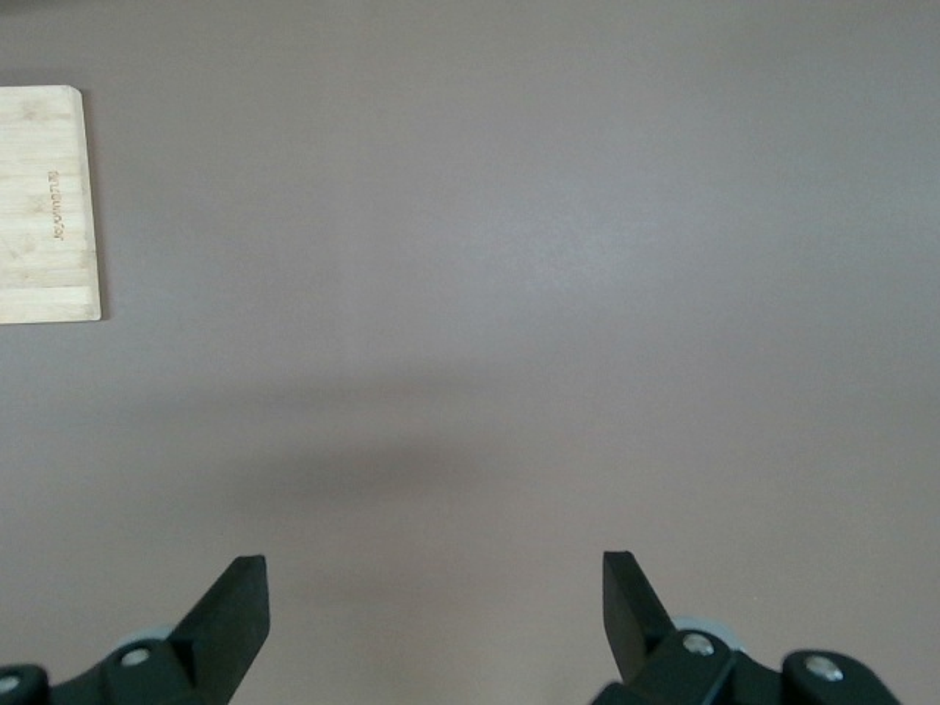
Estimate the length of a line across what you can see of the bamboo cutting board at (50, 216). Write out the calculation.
Real size ≈ 24.0 cm
Opposite edges: (50, 87), (50, 320)
Apparent size = 320 - 87 = 233 px
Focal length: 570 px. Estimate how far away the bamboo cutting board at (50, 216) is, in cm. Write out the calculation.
Depth = focal length · real size / apparent size = 570 · 24.0 / 233 = 58.7 cm
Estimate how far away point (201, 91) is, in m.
0.588
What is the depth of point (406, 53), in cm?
58.3
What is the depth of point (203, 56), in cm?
58.5
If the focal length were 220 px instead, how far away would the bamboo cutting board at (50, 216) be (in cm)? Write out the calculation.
Depth = focal length · real size / apparent size = 220 · 24.0 / 233 = 22.7 cm
